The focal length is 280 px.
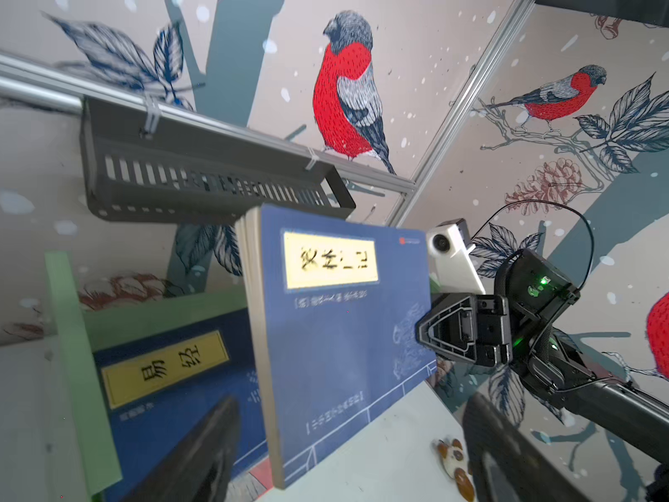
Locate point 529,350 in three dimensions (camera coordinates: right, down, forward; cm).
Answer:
(23.3, 11.1, 32.7)

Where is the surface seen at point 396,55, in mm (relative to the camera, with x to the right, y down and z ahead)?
(136, -401, 603)

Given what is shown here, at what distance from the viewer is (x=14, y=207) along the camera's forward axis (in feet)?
1.34

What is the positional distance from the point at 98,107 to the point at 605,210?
2.965 ft

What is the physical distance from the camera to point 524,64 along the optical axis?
688 millimetres

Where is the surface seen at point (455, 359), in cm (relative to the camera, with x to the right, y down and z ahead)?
(12.2, 10.2, 27.8)

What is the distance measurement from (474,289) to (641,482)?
0.69 meters

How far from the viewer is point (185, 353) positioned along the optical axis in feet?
0.88

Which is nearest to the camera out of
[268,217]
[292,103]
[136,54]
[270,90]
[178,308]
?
[268,217]

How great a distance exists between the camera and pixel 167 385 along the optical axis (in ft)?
0.81

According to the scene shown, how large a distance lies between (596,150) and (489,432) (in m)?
0.79

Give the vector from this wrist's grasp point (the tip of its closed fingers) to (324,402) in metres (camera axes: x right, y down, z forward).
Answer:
(-0.010, 0.031, 0.068)

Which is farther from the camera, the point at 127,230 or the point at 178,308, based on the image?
the point at 127,230

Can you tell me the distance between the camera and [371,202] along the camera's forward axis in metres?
0.87

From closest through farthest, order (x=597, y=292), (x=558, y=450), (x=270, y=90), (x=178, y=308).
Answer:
(x=178, y=308) → (x=270, y=90) → (x=597, y=292) → (x=558, y=450)

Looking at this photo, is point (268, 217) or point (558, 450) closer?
point (268, 217)

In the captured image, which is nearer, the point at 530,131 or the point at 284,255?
the point at 284,255

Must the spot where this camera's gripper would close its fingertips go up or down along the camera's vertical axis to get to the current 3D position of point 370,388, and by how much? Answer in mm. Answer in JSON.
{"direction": "down", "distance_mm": 39}

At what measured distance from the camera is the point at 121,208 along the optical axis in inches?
13.36

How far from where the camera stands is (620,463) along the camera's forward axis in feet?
1.93

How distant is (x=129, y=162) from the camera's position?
384mm

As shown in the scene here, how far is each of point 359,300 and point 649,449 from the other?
15.44 inches

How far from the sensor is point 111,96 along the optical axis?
349 millimetres

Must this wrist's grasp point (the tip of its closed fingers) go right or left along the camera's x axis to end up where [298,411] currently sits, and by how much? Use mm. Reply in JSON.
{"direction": "left", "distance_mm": 23}

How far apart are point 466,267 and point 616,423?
0.24 metres

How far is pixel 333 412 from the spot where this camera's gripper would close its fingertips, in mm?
80

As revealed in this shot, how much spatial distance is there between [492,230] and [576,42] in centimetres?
43.8
